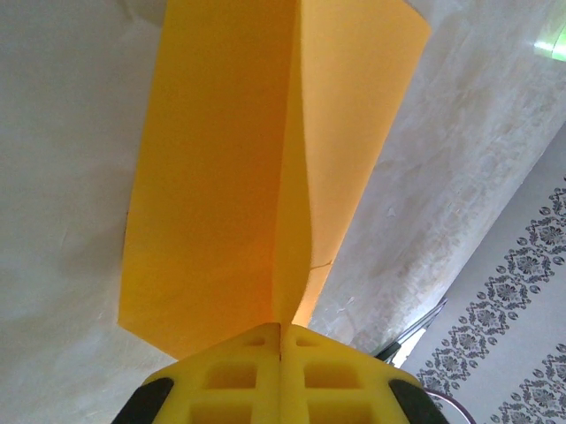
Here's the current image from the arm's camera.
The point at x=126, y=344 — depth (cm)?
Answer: 10.4 centimeters
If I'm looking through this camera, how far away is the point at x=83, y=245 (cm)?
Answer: 7.7 centimeters
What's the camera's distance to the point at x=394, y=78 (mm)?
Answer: 124 millimeters
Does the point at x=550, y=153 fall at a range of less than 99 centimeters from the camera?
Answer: Yes
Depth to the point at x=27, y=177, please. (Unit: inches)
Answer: 2.4 inches
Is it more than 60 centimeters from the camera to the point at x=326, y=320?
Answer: No
